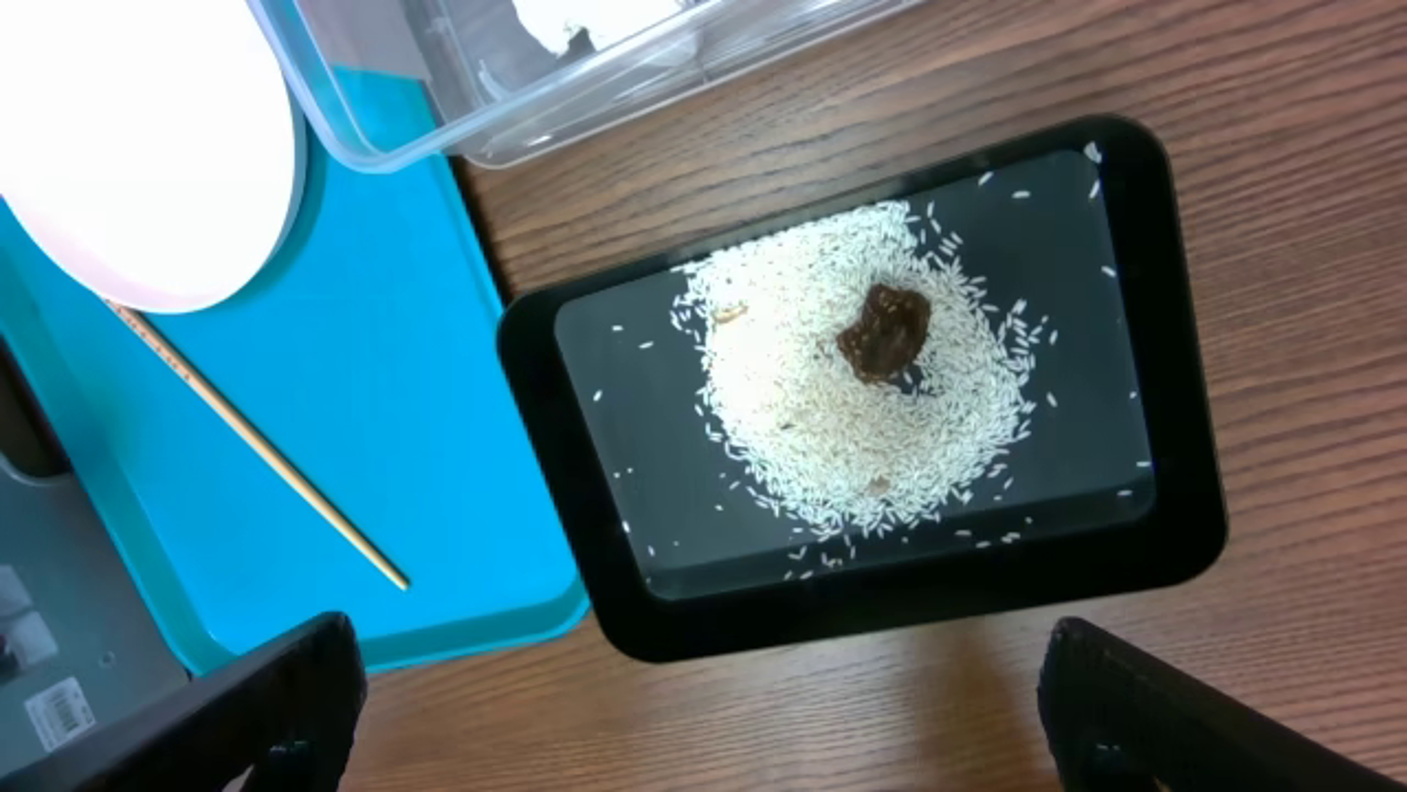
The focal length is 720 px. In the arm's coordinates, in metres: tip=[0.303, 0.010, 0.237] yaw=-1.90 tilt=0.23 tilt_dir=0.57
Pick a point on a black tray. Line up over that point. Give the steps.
Black tray: at (695, 586)
Spot straight below the gripper: (798, 324)
Gap right in the image: about -0.047 m
Gap up in the image: about -0.141 m
Image right, in the arm's axes = (cos(yaw), sin(yaw)) = (cos(-1.90), sin(-1.90)) = (-0.323, -0.946)
Image up, in the arm's axes = (-sin(yaw), cos(yaw)) = (0.946, -0.323)
Move = gap right * image right + gap up * image up = -0.047 * (-0.323, -0.946) + (-0.141) * (0.946, -0.323) = (-0.118, 0.090) m
Target = tip + move = (0.303, 0.010) + (-0.118, 0.090) = (0.185, 0.100) m
Length of the move = sqrt((-0.118)^2 + 0.090^2) = 0.148 m
Lined up to begin with (within 0.02 m)? 0.148 >= 0.02, so no
